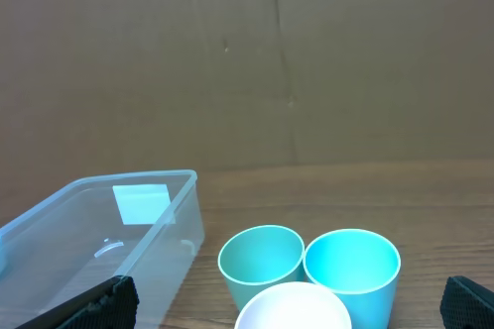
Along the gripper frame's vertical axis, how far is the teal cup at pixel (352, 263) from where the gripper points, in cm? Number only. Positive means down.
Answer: 12.4
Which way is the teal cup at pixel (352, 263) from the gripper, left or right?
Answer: right
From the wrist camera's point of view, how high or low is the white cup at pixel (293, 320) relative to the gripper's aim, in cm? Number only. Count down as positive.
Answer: 11.3
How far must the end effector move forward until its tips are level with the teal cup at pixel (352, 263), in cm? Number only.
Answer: 16.5
